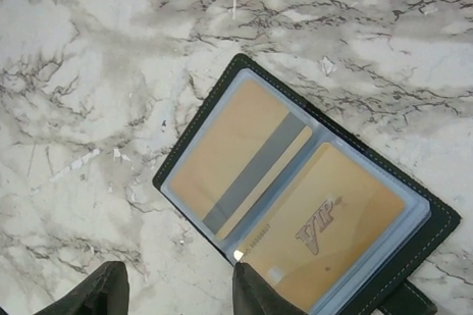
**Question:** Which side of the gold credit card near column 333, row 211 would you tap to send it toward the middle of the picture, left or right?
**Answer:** right

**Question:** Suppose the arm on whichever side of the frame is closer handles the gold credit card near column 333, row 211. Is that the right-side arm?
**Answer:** yes

